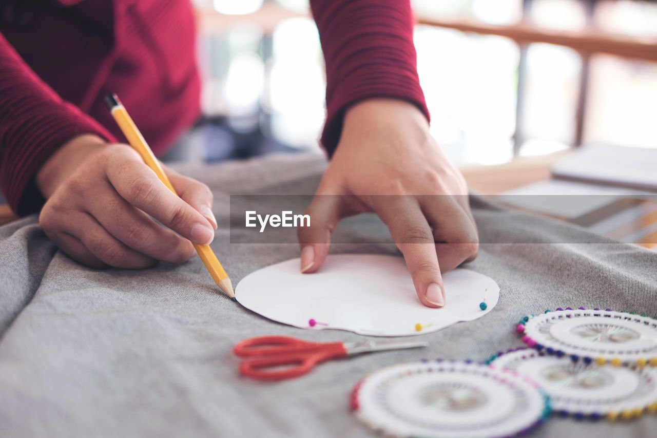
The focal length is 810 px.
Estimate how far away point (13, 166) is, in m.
0.59
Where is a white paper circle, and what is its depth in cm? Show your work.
Pixel: (361, 295)
Edge pixels: (235, 291), (497, 299)
Apparent span = sqrt((497 - 235)^2 + (299 - 291)^2) = 262 px
Physical span ≈ 16.3 cm
Distance from the camera = focal length * physical span / apparent span = 810 * 16.3 / 262 = 50.4 cm
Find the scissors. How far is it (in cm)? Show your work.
Pixel: (300, 354)
Edge pixels: (235, 354), (426, 342)
Apparent span = sqrt((426 - 235)^2 + (354 - 342)^2) = 191 px
Physical span ≈ 10.0 cm
Distance from the camera = focal length * physical span / apparent span = 810 * 10.0 / 191 = 42.4 cm
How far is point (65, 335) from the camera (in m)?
0.42
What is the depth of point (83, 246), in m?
0.54
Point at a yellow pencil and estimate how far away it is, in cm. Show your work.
Pixel: (160, 173)
Edge pixels: (109, 96), (233, 299)
Apparent span = sqrt((233 - 109)^2 + (299 - 96)^2) = 238 px
Physical span ≈ 16.5 cm
Distance from the camera = focal length * physical span / apparent span = 810 * 16.5 / 238 = 56.2 cm
